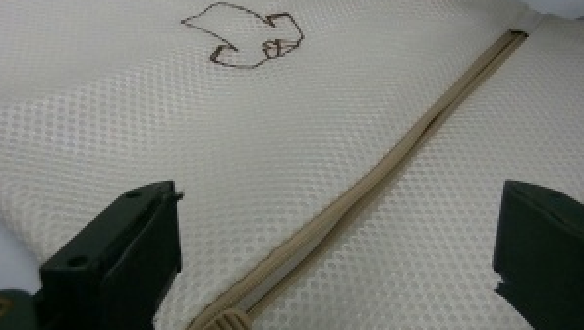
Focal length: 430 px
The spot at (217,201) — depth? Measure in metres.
0.173 metres
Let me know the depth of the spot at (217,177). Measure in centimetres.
18.3 centimetres
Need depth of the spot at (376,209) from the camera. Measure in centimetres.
17.8 centimetres
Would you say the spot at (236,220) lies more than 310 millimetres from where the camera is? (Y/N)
N
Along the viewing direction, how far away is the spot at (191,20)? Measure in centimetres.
26.3 centimetres
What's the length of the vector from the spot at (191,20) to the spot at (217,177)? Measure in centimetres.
12.7 centimetres
